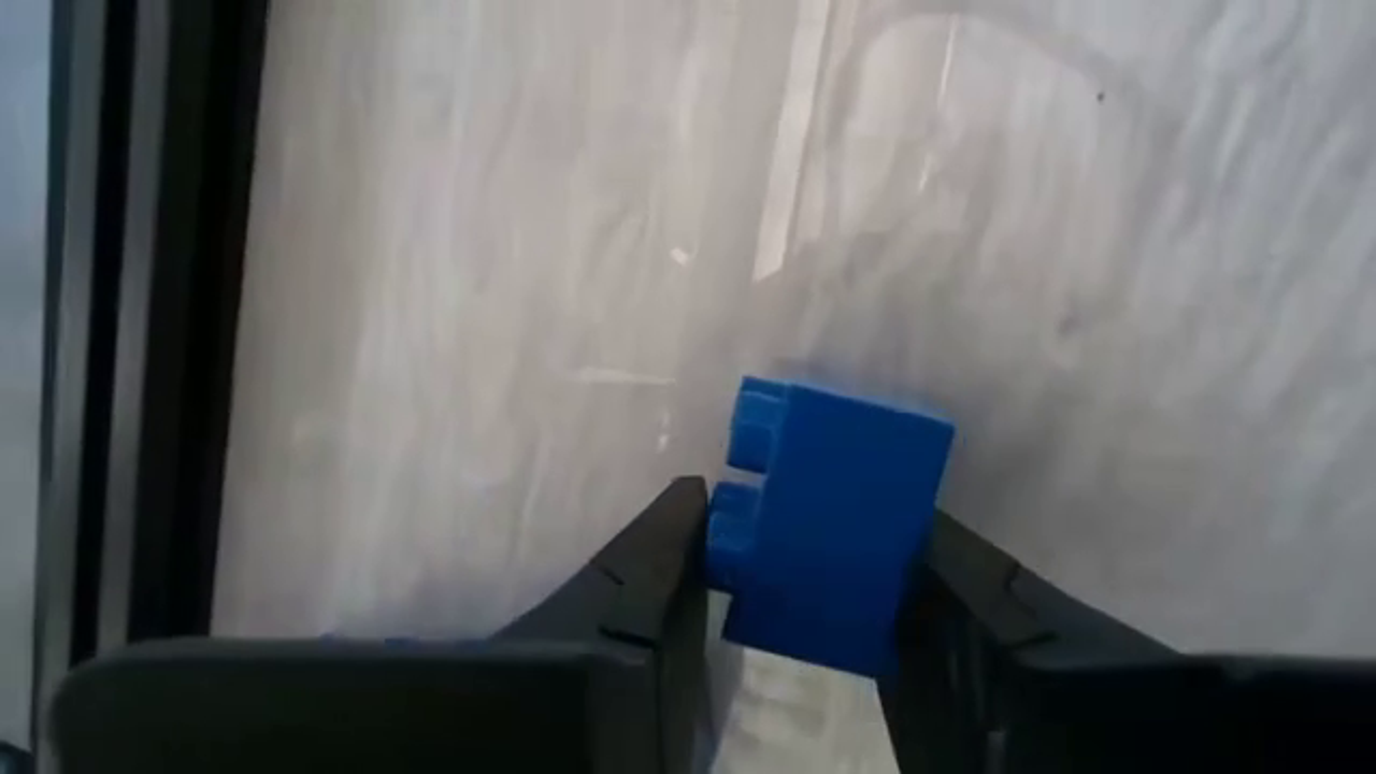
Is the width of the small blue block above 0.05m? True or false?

false

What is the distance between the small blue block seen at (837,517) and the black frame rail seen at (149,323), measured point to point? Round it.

0.12m

